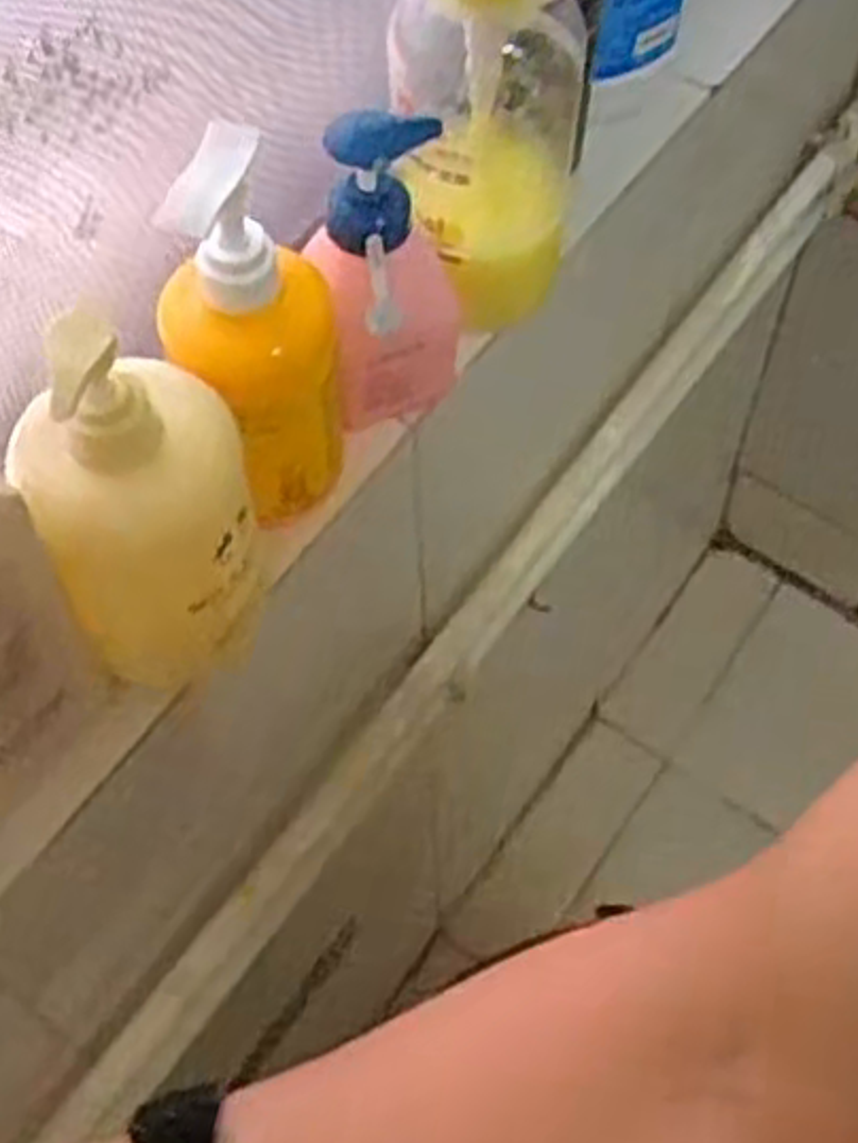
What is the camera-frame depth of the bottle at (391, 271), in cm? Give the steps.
Edges: (365, 110), (395, 420)
True span across the line of sight ≈ 14.1 cm
Span in pixels = √((395 − 365)² + (420 − 110)²) = 311 px
Focal length ≈ 1350 px
Depth = focal length × true span / span in pixels = 1350 × 14.1 / 311 = 61.2 cm
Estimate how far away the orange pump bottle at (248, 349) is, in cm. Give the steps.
Edges: (176, 178), (325, 500)
True span across the line of sight ≈ 14.1 cm
Span in pixels = √((325 − 176)² + (500 − 178)²) = 355 px
Depth = focal length × true span / span in pixels = 1350 × 14.1 / 355 = 53.6 cm
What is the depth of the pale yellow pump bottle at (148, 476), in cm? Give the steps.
Edges: (55, 319), (222, 657)
True span across the line of sight ≈ 14.3 cm
Span in pixels = √((222 − 55)² + (657 − 319)²) = 377 px
Depth = focal length × true span / span in pixels = 1350 × 14.3 / 377 = 51.2 cm
